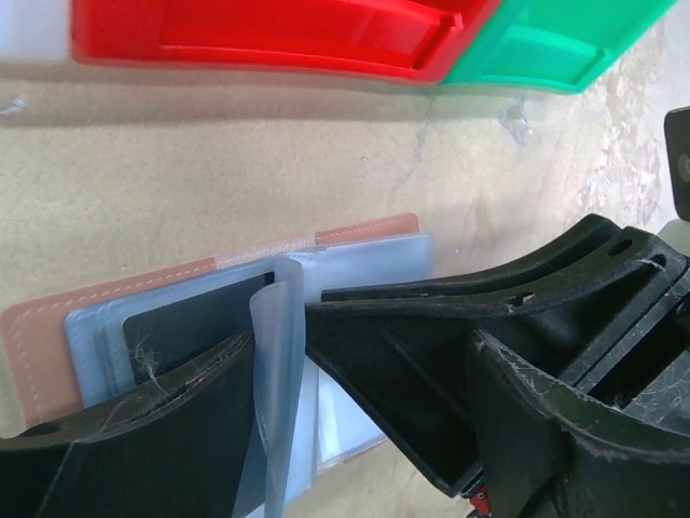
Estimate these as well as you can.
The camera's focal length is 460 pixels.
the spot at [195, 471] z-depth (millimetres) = 96
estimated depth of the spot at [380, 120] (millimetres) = 199
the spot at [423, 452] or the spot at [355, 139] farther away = spot at [355, 139]
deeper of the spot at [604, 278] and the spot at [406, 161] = spot at [406, 161]
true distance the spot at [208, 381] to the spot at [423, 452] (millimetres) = 79
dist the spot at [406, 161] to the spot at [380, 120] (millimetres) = 24
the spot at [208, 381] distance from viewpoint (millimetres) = 103
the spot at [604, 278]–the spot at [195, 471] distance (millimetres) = 113
